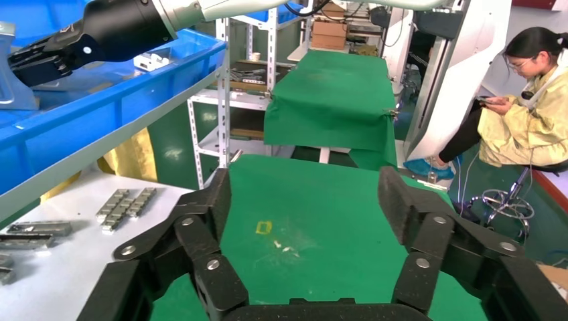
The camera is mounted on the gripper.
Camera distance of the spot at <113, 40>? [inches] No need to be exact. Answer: roughly 12 in
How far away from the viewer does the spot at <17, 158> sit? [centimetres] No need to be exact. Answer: roughly 22 cm
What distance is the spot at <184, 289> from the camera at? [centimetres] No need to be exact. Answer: roughly 41 cm
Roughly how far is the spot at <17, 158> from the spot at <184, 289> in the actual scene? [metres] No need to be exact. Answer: roughly 0.27 m
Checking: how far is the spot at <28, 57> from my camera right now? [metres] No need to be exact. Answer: roughly 0.31 m
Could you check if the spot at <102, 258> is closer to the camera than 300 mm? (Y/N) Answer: N
